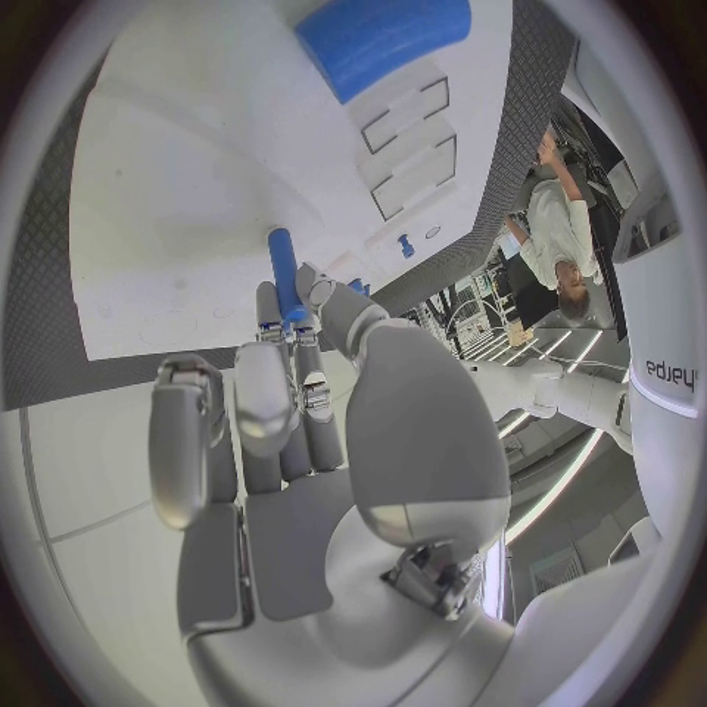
Could you work out the distance between the blue peg at (283, 271) and the surface at (404, 282)?
12.6 inches

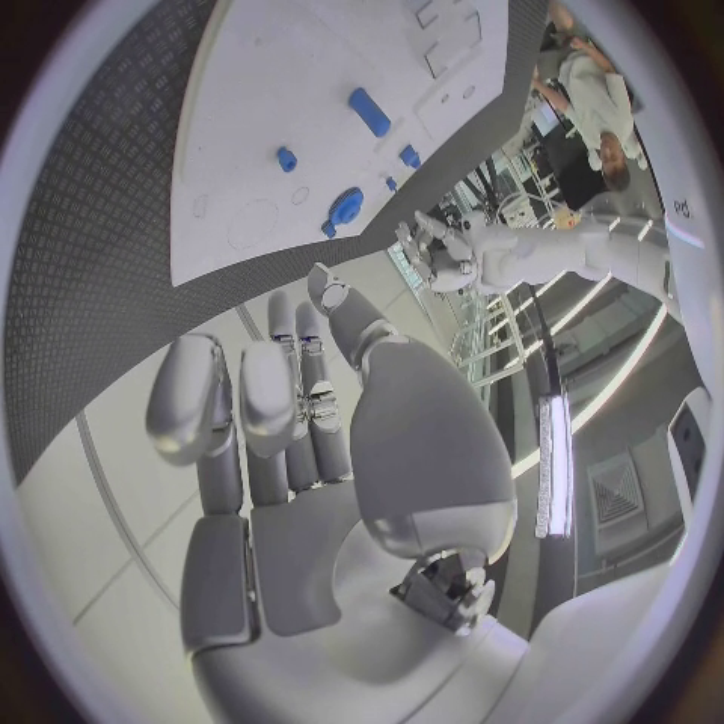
Could you work out the distance between the surface at (382, 270) and the surface at (242, 257)?
43.9 inches

